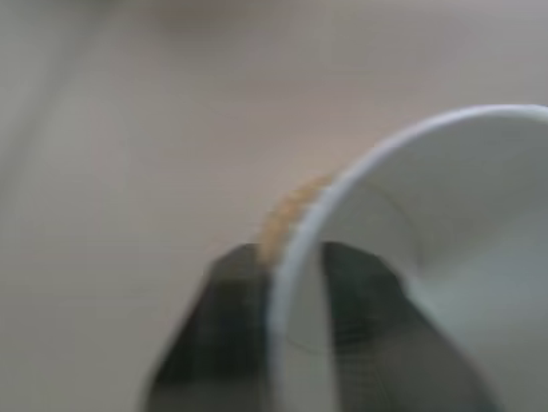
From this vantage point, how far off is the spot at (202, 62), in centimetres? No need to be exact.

around 15 centimetres

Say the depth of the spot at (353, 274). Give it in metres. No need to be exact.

around 0.08 metres

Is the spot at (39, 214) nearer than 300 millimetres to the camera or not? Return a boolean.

true

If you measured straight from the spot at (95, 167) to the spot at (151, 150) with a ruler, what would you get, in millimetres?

around 16 millimetres

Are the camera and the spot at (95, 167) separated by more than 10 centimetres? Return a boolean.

true

